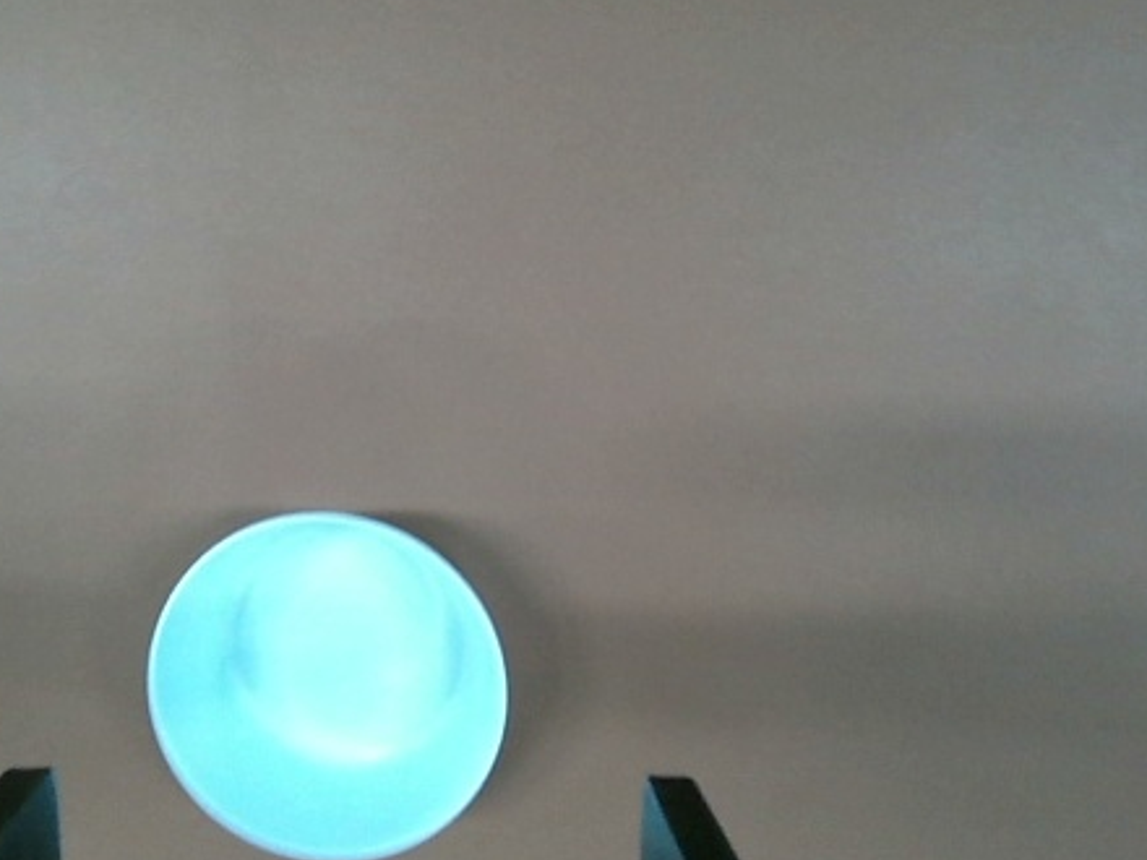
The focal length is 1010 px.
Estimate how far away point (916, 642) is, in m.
0.352
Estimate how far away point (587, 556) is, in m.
0.358
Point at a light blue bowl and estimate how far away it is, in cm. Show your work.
Position in the image: (324, 663)
Endpoints: (149, 688), (507, 688)
Size in pixels = 507 - 149 = 358 px
True size: about 11.9 cm
Distance from the camera = focal length * true size / size in pixels = 1010 * 11.9 / 358 = 33.6 cm
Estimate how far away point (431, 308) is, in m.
0.352
